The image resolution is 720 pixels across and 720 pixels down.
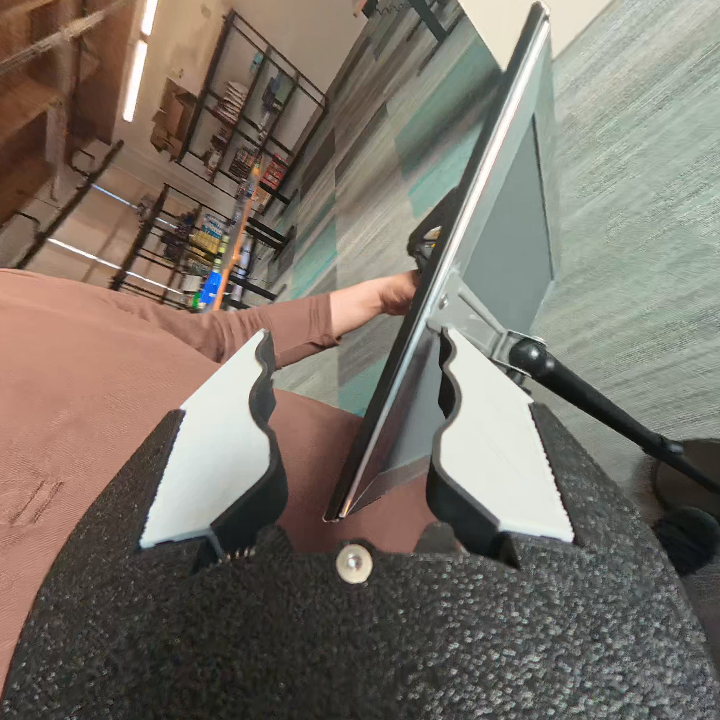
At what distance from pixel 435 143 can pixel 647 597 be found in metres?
2.89

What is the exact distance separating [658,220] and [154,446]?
5.064 ft

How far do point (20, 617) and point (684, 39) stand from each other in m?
2.21

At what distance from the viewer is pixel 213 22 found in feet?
16.04

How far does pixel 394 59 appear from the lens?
3728 millimetres

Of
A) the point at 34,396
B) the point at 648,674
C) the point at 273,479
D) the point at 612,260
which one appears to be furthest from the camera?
the point at 612,260

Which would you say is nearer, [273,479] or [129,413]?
[273,479]

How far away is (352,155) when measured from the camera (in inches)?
147.45

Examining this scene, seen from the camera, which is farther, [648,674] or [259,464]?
[259,464]

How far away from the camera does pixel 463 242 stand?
0.15 m

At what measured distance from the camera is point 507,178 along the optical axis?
0.16 m

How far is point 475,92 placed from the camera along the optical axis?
219.1 centimetres

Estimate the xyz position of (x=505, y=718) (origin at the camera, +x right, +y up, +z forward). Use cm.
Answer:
(1.7, -4.3, 3.8)

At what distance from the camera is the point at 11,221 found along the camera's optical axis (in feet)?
13.95

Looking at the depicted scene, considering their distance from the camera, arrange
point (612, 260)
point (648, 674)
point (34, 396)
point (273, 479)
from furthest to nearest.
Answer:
point (612, 260) > point (34, 396) > point (273, 479) > point (648, 674)

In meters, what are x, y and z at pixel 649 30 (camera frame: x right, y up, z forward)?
(1.208, 1.376, 1.341)

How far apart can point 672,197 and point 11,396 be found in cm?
164.3

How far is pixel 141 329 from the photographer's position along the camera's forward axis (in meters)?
0.28

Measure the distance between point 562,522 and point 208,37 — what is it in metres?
7.51

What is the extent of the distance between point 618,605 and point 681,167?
5.325 ft

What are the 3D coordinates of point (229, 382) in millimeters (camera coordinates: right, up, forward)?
(-41, -7, 99)

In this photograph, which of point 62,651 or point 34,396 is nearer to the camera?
point 62,651

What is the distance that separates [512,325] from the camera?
0.28 meters
